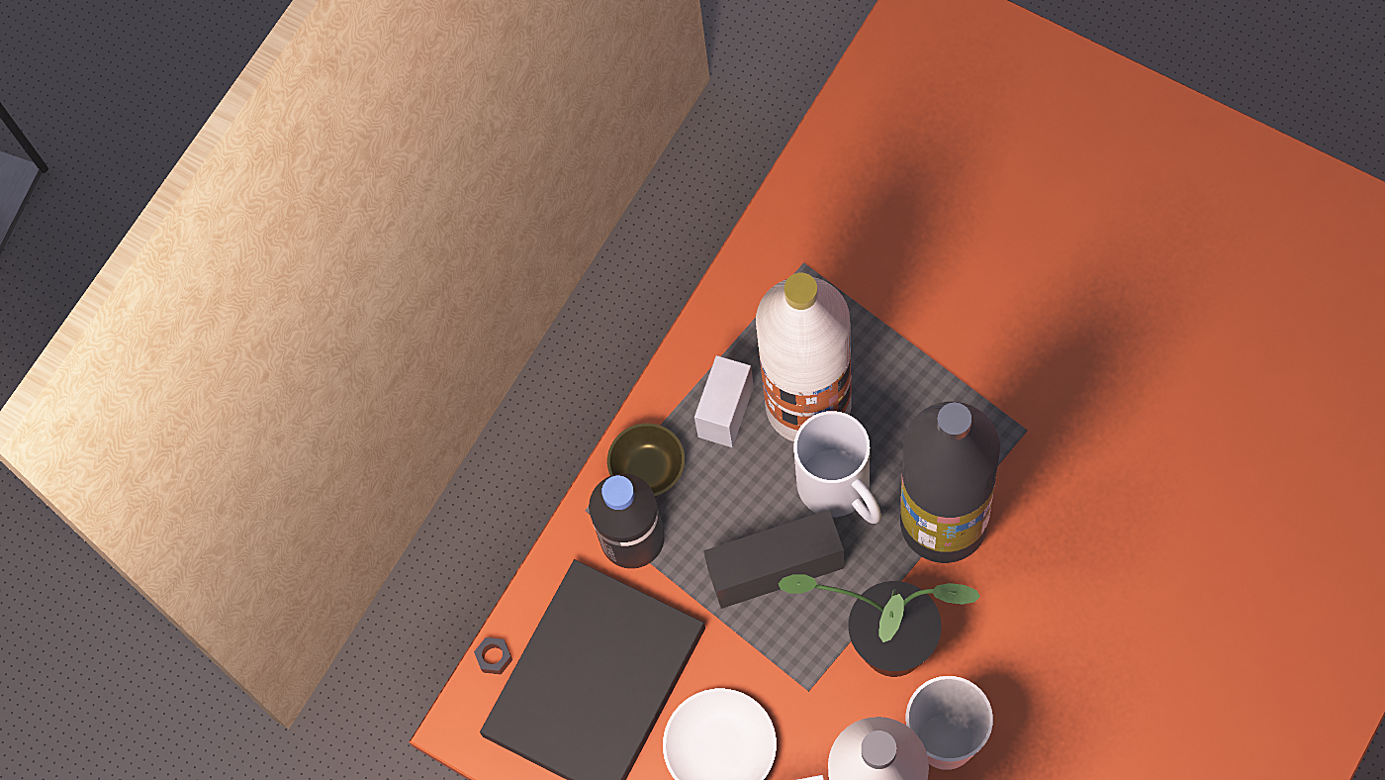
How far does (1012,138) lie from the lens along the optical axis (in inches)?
102.48

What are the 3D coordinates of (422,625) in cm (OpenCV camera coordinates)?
(-33.9, 29.6, 309.6)

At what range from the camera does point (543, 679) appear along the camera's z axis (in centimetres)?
241.1

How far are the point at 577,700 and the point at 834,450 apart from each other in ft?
1.19

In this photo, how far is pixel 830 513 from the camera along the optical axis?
7.888ft

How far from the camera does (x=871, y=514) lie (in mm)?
2395

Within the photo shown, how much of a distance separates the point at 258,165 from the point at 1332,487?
109.5cm

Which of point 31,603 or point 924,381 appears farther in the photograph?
point 31,603

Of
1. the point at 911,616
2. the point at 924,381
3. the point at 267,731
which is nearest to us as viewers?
the point at 911,616

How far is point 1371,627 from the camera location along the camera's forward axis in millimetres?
2400

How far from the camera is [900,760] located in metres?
2.11

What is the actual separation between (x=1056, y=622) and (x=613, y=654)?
1.431ft

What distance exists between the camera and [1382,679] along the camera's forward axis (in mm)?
2382

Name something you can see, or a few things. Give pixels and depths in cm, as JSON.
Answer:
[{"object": "box", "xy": [724, 401], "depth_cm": 245.2}, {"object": "bottle", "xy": [626, 521], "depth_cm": 235.3}]

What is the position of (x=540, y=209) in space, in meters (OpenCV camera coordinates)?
(-0.183, -0.217, 2.964)

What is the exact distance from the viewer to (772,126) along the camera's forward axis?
129.90 inches

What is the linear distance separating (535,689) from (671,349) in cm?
38.5

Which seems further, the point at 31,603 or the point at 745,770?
the point at 31,603
